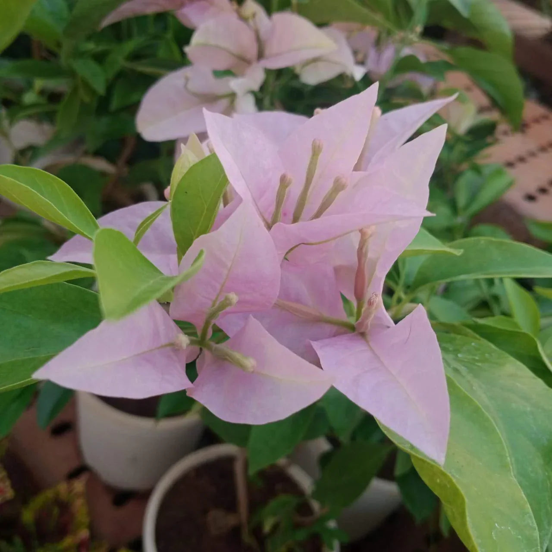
Q1. I'd like to know the width of the pink flower cluster at pixel [286, 277]. Use centimeters.
A1. Approximately 9.8 cm.

Q2. Could you work out the distance between the pink flower cluster at pixel [286, 277] and the veined pink petal at pixel [411, 187]? Use centimeters.
A2. Approximately 3.6 cm.

